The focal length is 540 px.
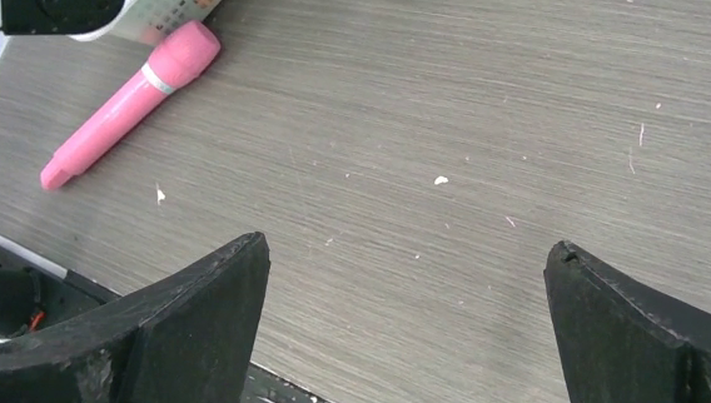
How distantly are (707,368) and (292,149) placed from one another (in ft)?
1.458

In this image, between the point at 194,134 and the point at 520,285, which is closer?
the point at 520,285

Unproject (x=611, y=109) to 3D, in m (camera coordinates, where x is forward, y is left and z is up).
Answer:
(0.384, -0.191, 0.069)

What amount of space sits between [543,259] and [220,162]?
306 mm

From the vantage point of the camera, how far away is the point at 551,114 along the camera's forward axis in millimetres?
402

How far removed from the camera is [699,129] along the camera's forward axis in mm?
355

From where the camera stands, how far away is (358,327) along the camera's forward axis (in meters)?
0.428

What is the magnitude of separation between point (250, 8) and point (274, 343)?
0.328 meters

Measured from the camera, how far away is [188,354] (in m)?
0.105

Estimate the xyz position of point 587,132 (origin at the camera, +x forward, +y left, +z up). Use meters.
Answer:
(0.387, -0.174, 0.052)

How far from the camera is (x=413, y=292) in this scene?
0.415m

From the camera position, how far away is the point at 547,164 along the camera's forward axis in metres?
0.394

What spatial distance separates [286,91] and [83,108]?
25.3cm

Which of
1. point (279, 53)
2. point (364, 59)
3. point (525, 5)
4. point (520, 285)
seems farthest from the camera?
point (279, 53)

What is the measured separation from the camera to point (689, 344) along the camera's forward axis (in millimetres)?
72

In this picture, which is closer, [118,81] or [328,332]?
[328,332]

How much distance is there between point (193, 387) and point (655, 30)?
0.411 metres

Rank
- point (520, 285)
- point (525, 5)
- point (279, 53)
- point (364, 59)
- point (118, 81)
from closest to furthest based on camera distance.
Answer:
point (520, 285)
point (525, 5)
point (364, 59)
point (279, 53)
point (118, 81)

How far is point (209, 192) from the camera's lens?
51.9 cm

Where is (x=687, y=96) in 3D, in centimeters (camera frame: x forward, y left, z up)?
(36.3, -23.9, 7.5)

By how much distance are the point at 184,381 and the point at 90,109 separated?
1.907 ft

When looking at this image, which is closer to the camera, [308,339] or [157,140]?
[308,339]

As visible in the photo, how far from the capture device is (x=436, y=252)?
1.363 ft
